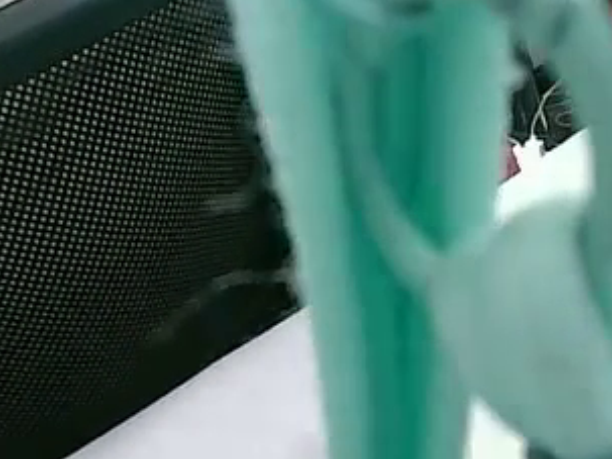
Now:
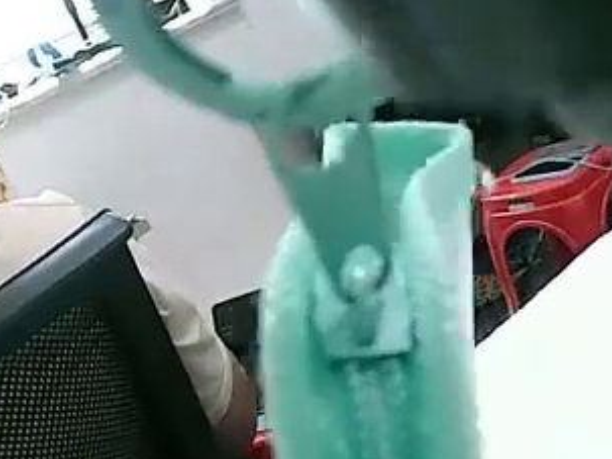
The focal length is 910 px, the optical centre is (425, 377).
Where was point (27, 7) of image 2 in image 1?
out of view
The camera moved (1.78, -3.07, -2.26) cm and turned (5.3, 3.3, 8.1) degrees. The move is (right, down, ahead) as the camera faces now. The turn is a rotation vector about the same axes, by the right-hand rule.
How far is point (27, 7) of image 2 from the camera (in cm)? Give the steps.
In image 1: out of view, so can't triangulate
Depth by eye ≈ 215.1 cm
